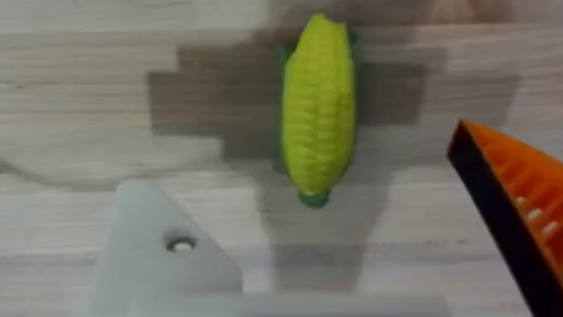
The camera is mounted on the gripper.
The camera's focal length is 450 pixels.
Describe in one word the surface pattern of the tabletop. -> Woodgrain
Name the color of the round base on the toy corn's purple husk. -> The husk is green, not purple.
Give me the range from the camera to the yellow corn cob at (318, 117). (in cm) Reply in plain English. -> The yellow corn cob at (318, 117) appears at a camera distance of 19.8 cm.
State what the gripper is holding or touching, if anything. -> The gripper isn't holding anything.
